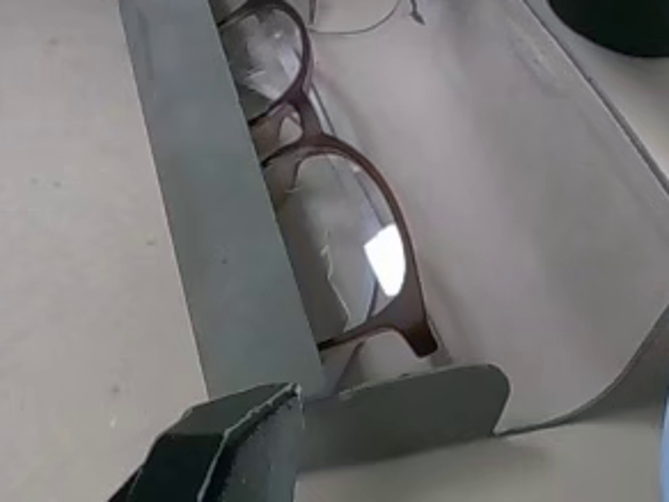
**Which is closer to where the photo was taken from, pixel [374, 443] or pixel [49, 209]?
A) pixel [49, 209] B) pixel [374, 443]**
B

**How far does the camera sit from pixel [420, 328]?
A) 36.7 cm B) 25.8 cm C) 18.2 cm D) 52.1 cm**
C

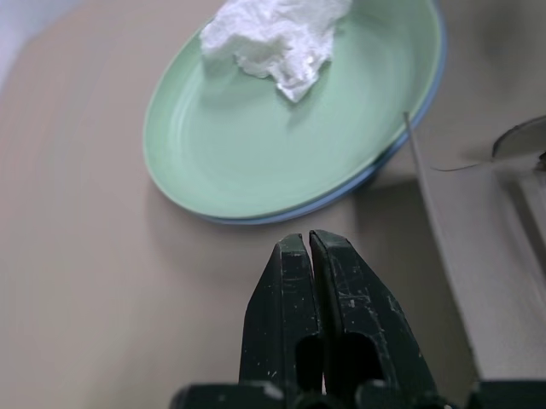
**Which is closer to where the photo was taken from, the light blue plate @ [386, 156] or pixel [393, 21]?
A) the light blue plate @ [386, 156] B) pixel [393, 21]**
A

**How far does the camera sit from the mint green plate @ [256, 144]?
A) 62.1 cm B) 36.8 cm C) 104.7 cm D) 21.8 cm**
D

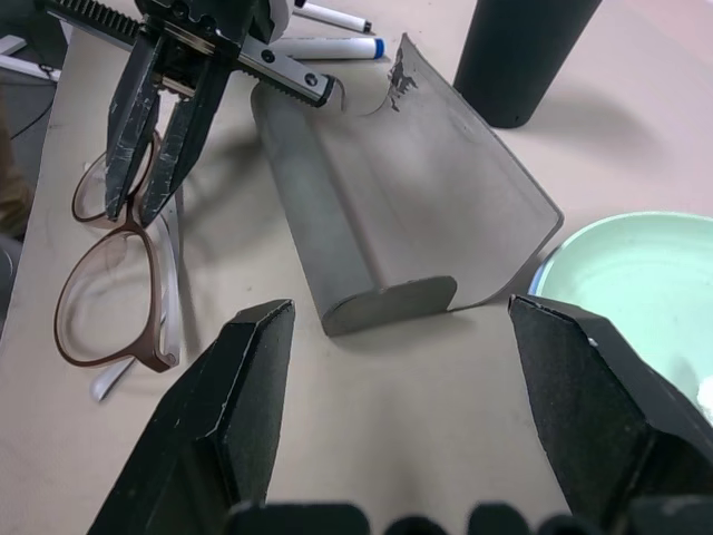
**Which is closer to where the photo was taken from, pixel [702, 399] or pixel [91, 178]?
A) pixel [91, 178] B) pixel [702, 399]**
B

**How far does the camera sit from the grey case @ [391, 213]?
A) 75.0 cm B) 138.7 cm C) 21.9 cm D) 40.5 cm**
C

